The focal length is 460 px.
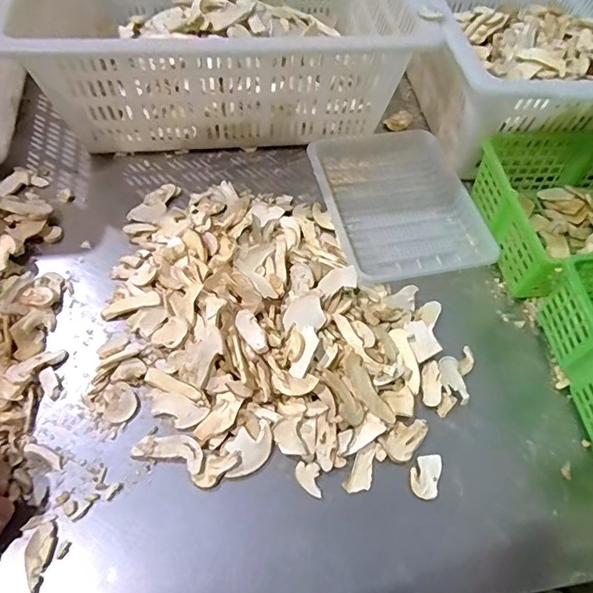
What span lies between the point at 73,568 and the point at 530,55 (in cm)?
81.0

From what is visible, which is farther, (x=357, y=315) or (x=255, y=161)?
(x=255, y=161)

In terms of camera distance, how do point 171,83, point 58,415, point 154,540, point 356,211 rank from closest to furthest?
point 154,540 < point 58,415 < point 171,83 < point 356,211

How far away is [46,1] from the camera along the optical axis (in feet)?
2.215

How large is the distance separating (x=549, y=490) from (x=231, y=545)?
0.327 m

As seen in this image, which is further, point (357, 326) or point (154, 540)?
point (357, 326)

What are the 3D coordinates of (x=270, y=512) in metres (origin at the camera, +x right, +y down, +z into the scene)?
(-0.025, 0.210, 0.450)

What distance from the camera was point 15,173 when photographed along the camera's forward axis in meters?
0.650

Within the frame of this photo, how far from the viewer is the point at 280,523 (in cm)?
44.6

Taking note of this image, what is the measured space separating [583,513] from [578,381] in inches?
5.27

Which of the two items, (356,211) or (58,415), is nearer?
(58,415)

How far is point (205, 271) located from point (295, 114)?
0.279 meters

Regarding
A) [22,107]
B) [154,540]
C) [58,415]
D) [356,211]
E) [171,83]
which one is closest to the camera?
[154,540]

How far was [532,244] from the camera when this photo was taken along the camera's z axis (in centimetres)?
53.0

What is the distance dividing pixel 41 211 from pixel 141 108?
192mm

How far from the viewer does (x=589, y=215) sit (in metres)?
0.662

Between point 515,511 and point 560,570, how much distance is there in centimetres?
6.0

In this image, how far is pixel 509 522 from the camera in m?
0.453

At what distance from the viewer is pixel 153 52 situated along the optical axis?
55.1 centimetres

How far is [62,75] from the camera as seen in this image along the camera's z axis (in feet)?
1.839

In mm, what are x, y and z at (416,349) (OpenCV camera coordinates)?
(141, 62, 537)

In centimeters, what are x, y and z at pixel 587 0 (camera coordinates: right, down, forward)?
(54.0, -54.9, 84.1)

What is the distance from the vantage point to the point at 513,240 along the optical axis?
1.873 feet
